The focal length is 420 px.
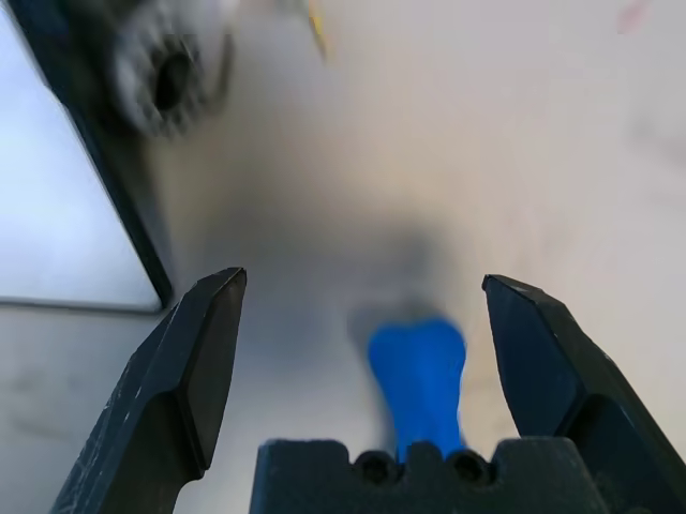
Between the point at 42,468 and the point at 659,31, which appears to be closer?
the point at 659,31

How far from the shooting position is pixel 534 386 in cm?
9.4

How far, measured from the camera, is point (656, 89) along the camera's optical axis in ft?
0.449

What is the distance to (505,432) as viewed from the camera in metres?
0.150

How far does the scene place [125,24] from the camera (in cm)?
12.8

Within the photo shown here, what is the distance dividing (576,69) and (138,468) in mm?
167

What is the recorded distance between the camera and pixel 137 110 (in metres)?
0.139

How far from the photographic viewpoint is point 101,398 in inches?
7.35

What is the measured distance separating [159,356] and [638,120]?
0.159 meters

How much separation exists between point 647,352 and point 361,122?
0.127m

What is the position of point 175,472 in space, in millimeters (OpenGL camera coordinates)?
(-32, -42, -82)

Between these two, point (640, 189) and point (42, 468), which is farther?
point (42, 468)

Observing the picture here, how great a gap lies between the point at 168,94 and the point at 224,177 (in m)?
0.036

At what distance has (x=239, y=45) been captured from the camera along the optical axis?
0.555 feet

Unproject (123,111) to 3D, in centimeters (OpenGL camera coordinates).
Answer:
(-7.1, 4.8, -14.0)

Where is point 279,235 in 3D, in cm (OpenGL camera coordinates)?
(-2.3, 0.9, -16.7)

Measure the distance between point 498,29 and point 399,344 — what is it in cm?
11.6

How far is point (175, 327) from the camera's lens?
0.297 feet

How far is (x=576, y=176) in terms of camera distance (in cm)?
14.1

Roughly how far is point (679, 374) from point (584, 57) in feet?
0.360

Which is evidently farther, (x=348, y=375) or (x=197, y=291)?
(x=348, y=375)
